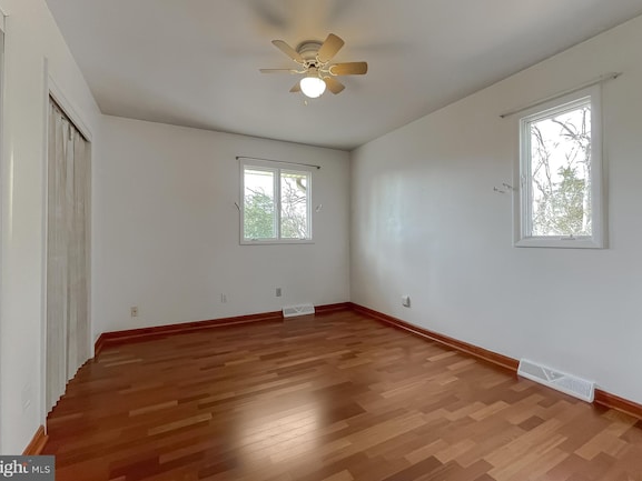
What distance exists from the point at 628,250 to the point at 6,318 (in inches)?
143

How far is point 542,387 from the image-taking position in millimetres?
2298

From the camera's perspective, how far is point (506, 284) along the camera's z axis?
8.89ft

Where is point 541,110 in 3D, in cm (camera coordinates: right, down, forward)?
(187, -110, 243)

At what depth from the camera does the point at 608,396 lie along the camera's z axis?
6.67ft

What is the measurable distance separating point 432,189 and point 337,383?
2.43 metres

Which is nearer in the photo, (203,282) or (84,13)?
(84,13)

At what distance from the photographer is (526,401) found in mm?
2097

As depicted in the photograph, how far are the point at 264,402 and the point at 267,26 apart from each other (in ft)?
8.73

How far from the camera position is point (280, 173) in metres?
4.61

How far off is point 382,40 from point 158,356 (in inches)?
139

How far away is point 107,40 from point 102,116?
1.64 meters

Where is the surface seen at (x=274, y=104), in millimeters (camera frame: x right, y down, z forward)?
(-506, -1497, 3282)

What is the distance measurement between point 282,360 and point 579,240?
108 inches

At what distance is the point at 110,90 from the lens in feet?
9.84

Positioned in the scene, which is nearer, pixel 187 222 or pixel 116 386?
pixel 116 386

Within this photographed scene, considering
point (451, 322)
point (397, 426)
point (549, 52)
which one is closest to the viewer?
point (397, 426)

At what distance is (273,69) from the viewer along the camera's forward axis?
237 centimetres

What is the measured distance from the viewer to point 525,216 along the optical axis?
2583mm

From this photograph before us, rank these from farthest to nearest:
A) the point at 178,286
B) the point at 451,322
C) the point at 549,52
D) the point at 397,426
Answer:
1. the point at 178,286
2. the point at 451,322
3. the point at 549,52
4. the point at 397,426

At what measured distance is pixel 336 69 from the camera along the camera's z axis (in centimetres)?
223

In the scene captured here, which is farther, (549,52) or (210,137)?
(210,137)

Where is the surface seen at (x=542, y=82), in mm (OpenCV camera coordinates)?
(1867, -1328, 2408)
